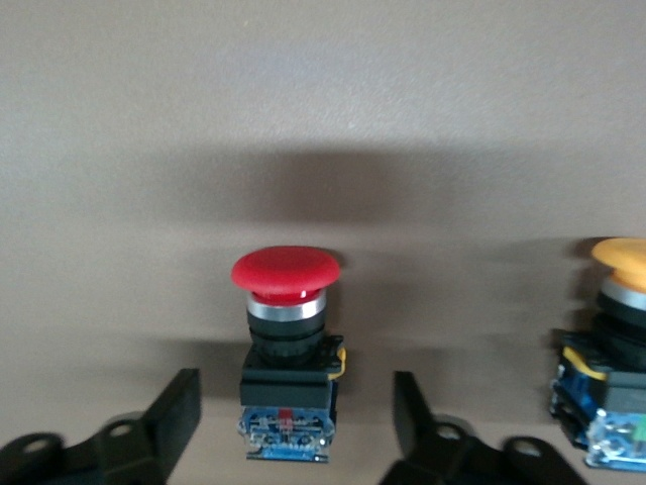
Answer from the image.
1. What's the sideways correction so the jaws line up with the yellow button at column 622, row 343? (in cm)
11.4 cm to the right to line up with the yellow button at column 622, row 343.
